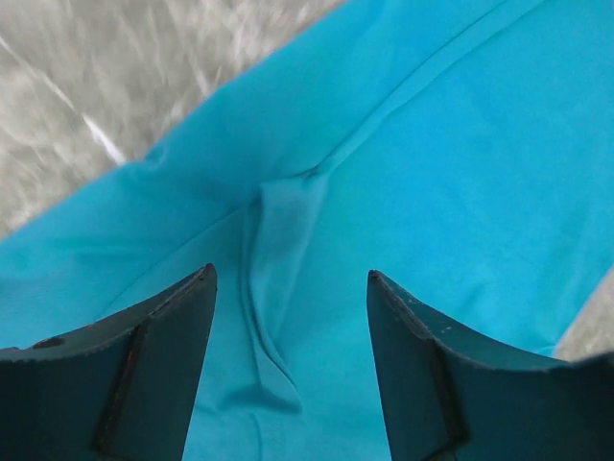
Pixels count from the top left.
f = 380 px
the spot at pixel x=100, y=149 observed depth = 19.5 cm
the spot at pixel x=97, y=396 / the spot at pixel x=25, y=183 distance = 16.3 cm
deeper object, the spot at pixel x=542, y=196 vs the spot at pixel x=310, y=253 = The spot at pixel x=542, y=196
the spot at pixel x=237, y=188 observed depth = 22.0 cm
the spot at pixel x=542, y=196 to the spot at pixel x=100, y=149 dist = 35.7 cm
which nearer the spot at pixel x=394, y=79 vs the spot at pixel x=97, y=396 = The spot at pixel x=97, y=396
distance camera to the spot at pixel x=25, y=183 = 18.2 cm
